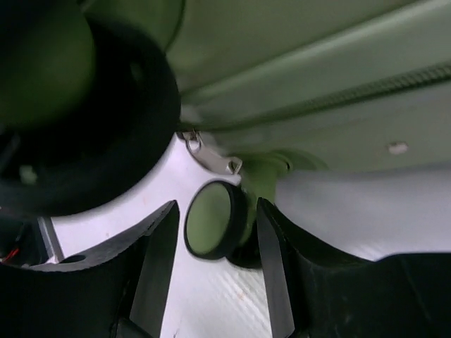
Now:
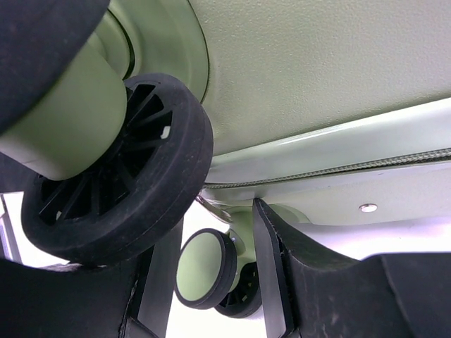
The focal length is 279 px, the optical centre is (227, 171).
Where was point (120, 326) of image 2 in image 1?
on the gripper
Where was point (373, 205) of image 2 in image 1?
[402, 143]
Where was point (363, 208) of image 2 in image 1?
[390, 148]
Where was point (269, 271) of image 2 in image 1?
on the gripper
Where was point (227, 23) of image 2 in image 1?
out of view
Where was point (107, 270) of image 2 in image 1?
on the gripper
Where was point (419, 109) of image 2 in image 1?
out of view
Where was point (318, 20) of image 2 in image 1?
out of view
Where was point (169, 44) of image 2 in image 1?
out of view
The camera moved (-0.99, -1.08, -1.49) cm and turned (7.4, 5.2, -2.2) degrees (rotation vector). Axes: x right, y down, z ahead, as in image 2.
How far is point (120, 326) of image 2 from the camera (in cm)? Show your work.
In image 1: it moves with the camera, so can't triangulate
Estimated depth ≈ 6.6 cm
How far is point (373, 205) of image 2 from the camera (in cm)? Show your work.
In image 1: (402, 143)
Lens distortion: small
Corrected for the turn = (402, 143) rotated by (-7.4, -5.2, 2.2) degrees = (368, 186)
Parallax in y = 186 - 205 = -19 px
Pixels from centre = 186 - 171 = 15 px
Depth = (focal length × move down - pixels from centre × move ahead) / parallax = (279 × (-1.08) - 15 × (-1.49)) / (-19) = (-301.32 - (-22.35)) / (-19) = -278.97 / (-19) = 14.7 cm
